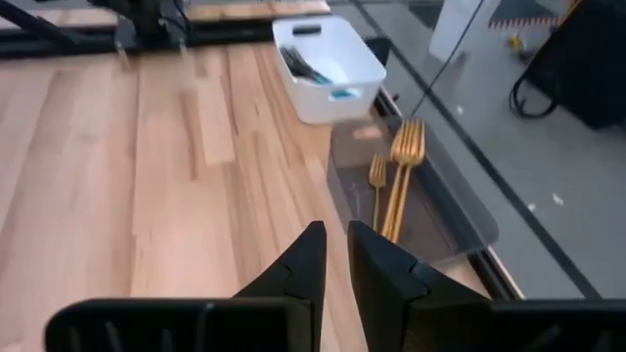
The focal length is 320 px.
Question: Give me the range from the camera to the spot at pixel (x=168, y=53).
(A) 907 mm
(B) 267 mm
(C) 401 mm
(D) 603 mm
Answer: (D) 603 mm

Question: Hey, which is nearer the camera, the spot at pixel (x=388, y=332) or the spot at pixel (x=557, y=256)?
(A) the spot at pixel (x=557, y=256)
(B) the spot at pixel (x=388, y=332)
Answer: (B) the spot at pixel (x=388, y=332)

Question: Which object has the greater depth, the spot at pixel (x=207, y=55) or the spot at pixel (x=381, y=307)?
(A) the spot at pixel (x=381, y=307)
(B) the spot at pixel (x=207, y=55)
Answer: (B) the spot at pixel (x=207, y=55)

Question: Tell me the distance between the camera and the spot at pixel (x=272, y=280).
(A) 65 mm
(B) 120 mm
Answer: (A) 65 mm

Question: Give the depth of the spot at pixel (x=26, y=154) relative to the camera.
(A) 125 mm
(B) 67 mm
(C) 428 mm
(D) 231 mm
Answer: (C) 428 mm

